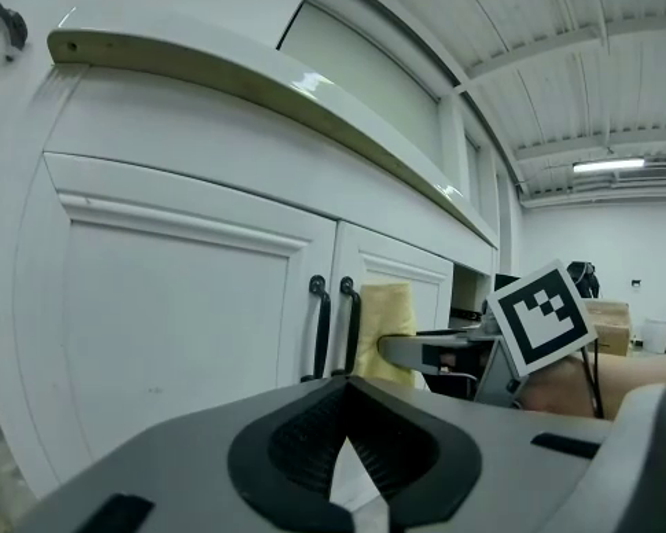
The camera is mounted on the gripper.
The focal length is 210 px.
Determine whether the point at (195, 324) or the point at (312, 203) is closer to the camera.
The point at (195, 324).
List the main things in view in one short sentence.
A white cabinet with black handles, a yellow cloth, gripper parts, a black-and-white square marker, part of an arm and a cardboard box are in view.
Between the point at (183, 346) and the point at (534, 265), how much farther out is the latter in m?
2.897m.
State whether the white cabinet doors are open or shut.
Shut.
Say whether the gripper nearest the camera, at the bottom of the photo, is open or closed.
It looks closed, with the tips together.
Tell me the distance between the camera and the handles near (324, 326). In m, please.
0.194m.
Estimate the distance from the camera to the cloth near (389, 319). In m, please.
0.220m.
